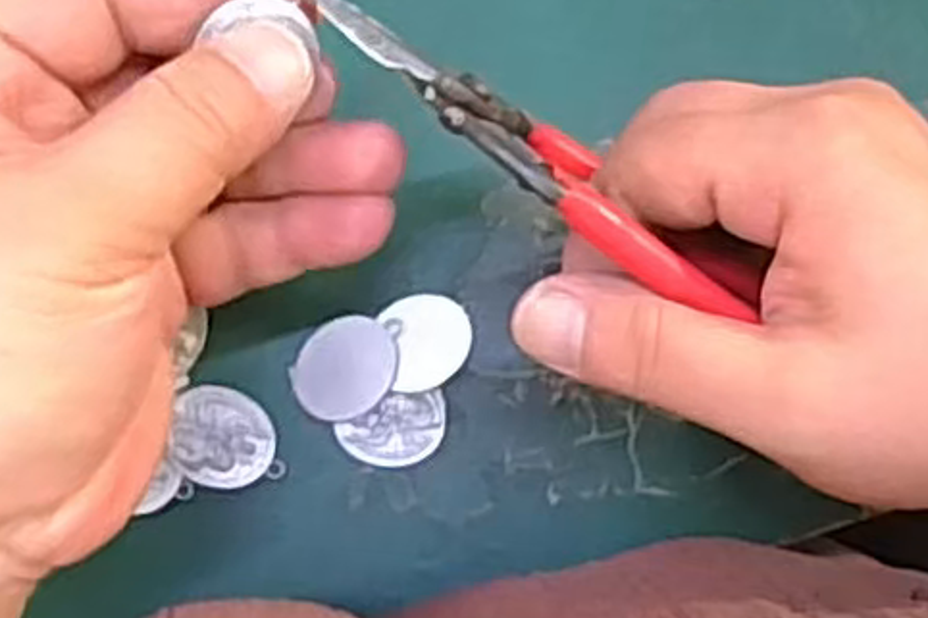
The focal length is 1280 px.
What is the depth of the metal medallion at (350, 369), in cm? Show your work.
Opposite edges: (290, 369), (398, 369)
Actual span: about 2.5 cm
Apparent span = 398 - 290 = 108 px
Distance = focal length * actual span / apparent span = 1280 * 2.5 / 108 = 29.6 cm
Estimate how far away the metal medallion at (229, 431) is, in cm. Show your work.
Opposite edges: (170, 438), (277, 438)
Actual span: about 2.4 cm
Apparent span = 277 - 170 = 107 px
Distance = focal length * actual span / apparent span = 1280 * 2.4 / 107 = 28.7 cm
